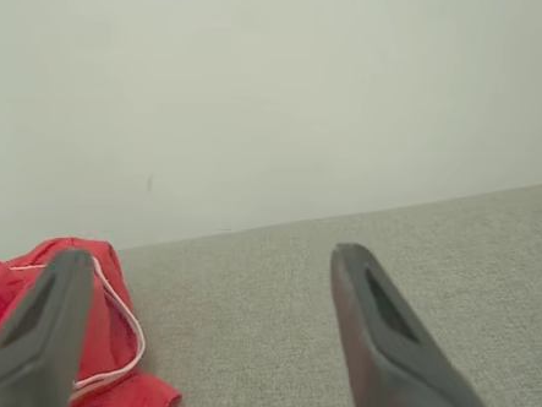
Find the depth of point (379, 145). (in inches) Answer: 24.7 inches
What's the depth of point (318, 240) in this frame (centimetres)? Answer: 44.6 centimetres
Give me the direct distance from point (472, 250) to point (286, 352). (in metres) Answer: 0.152 metres
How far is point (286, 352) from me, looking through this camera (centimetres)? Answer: 31.5 centimetres
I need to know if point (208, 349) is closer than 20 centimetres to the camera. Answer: No
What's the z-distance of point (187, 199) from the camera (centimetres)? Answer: 64.8 centimetres
